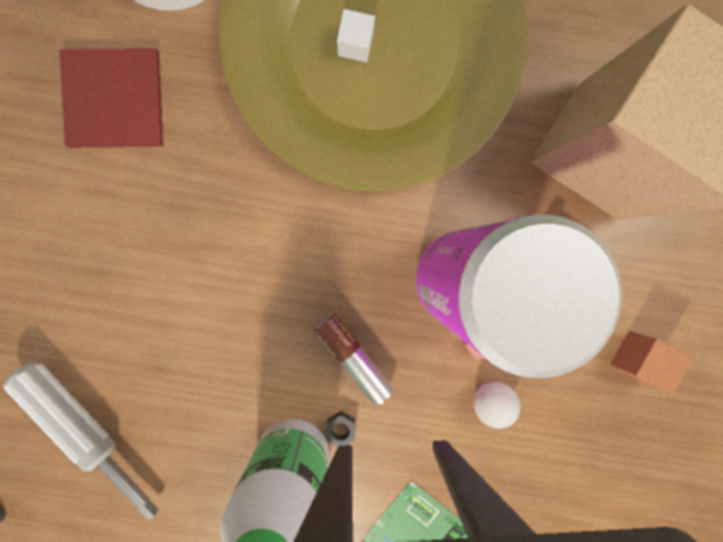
the cube at (651, 362) depth from viewpoint (millimeters)	261
distance from point (288, 282) to the bottle at (277, 484) (millimeters)	124
Euclidean the cube at (651, 362)–the battery at (353, 359) (millimeters)	189
point (64, 44) camera depth (millimeters)	270
